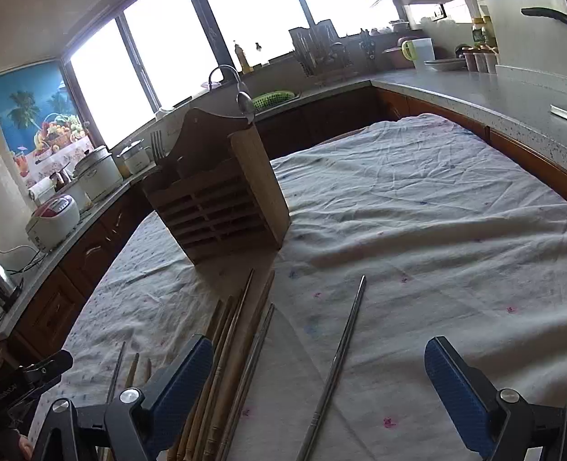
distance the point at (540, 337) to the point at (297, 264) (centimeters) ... 22.9
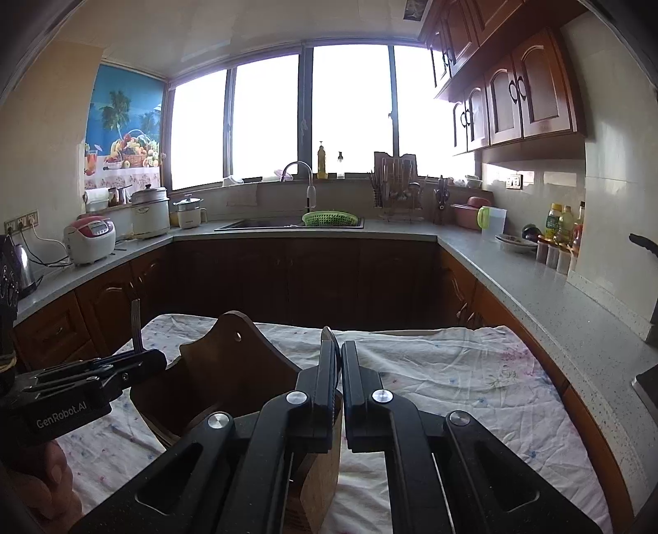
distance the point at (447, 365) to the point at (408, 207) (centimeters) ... 121.0
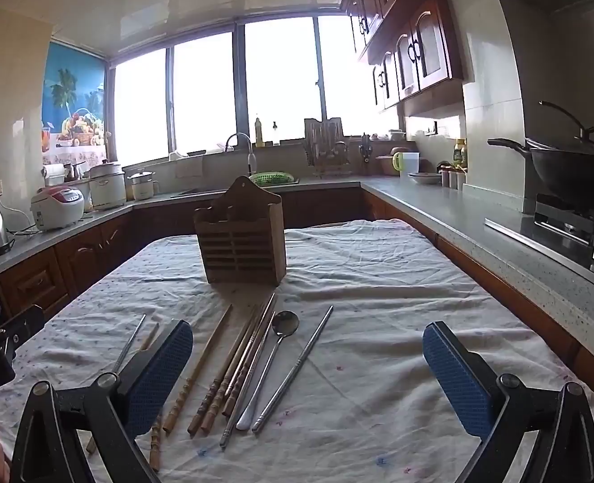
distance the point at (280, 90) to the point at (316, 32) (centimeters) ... 62.3
